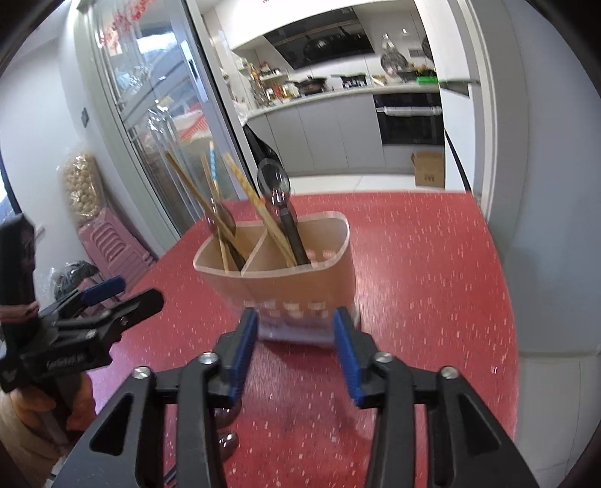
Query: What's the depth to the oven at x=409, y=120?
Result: 139.2 centimeters.
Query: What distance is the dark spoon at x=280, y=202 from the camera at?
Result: 23.0 centimeters.
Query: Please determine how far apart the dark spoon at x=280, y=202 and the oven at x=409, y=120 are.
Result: 177.6 centimeters.
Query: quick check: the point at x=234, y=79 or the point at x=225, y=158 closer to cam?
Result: The point at x=225, y=158.
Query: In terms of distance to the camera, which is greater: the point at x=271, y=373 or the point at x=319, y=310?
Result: The point at x=271, y=373.
